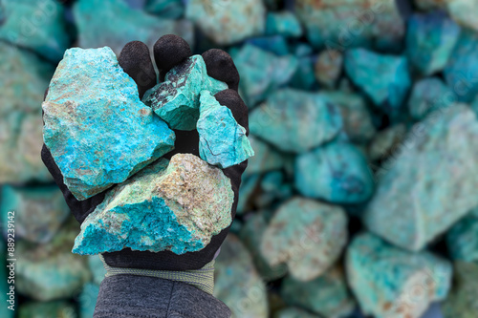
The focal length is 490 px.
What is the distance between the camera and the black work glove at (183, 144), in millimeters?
418
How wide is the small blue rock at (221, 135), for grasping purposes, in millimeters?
34
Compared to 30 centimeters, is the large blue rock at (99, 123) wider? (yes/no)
No
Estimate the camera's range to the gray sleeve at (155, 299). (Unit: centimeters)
38.1
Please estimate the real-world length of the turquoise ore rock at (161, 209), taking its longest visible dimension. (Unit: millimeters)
122
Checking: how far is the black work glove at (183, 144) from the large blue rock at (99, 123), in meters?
0.074
